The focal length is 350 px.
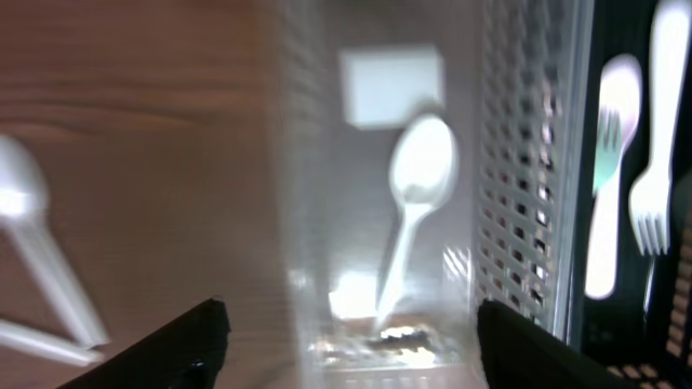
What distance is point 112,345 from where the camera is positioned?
26.8 centimetres

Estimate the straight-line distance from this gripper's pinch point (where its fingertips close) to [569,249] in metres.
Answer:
0.120

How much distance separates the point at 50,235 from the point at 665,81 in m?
0.423

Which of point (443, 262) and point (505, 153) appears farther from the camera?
point (443, 262)

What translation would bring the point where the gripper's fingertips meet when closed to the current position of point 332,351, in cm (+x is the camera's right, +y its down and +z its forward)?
(-1.2, 8.8, 17.7)

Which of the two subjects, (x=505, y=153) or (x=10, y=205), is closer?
(x=505, y=153)

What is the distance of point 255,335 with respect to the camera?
26.8 cm

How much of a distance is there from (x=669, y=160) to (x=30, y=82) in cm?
41.7

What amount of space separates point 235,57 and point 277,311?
18.2cm

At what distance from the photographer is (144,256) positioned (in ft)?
0.831

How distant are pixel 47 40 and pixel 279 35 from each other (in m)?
0.148

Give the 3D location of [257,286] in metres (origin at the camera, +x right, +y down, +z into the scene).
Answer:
(-0.068, 0.068, 0.260)

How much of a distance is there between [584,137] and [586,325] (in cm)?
17.8

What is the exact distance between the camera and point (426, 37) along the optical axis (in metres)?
0.224

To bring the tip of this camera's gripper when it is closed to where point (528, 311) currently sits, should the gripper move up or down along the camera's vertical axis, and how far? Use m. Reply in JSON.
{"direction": "down", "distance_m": 0.030}

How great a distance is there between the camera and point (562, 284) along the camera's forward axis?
163mm

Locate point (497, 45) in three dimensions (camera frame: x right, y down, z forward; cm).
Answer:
(9.0, -9.0, 21.1)

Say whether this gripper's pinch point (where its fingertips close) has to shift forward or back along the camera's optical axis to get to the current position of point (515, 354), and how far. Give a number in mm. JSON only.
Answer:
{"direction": "back", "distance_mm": 19}

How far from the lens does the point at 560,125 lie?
153mm

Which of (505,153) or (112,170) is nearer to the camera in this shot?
(505,153)

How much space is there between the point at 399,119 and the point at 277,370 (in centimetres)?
21.2

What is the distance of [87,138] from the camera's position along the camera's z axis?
235 millimetres

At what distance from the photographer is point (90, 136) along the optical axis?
235mm

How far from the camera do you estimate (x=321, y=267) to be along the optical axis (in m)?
0.257

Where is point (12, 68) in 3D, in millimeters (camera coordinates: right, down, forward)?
(-218, -82, 225)
